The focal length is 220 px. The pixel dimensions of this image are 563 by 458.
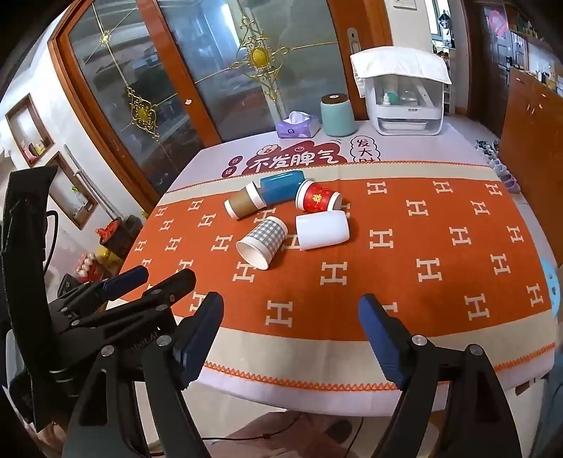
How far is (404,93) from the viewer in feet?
1.655

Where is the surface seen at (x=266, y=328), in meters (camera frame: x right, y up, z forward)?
(-0.040, -0.150, 0.353)

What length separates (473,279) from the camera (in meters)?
0.287

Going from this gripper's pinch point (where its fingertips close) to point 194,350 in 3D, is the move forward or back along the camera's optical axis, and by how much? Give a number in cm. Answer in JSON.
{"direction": "back", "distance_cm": 5.3}

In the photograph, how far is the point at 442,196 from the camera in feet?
1.370

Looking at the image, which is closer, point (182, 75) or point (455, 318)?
point (455, 318)

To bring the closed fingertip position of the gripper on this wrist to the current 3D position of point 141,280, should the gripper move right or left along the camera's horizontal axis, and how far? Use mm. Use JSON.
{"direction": "left", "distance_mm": 154}

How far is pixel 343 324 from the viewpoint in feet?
1.064

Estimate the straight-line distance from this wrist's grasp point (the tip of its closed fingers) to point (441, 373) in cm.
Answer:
9.5

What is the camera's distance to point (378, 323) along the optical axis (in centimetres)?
9.2

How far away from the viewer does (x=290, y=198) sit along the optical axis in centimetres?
52.1

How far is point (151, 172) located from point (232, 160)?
0.881 meters

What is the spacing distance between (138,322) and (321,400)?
287 mm

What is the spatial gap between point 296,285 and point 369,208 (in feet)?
0.770

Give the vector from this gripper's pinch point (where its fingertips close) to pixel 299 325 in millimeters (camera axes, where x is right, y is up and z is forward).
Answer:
(14, -103, 214)

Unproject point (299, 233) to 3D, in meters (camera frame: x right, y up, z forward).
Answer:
(0.018, 0.014, 0.393)

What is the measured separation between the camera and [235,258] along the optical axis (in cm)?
46.8

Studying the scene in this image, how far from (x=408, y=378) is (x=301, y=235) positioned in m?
0.339

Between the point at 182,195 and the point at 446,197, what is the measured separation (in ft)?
2.767

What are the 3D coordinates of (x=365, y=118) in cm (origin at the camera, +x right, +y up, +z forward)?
(30.8, 50.4, 74.7)

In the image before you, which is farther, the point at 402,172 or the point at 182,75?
the point at 182,75

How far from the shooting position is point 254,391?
0.941ft

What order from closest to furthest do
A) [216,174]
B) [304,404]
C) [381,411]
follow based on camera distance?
[381,411]
[304,404]
[216,174]

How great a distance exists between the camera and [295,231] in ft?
1.544

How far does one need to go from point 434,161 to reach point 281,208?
469mm

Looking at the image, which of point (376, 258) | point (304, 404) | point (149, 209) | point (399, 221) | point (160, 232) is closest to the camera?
point (304, 404)

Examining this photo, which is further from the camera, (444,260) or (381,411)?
(444,260)
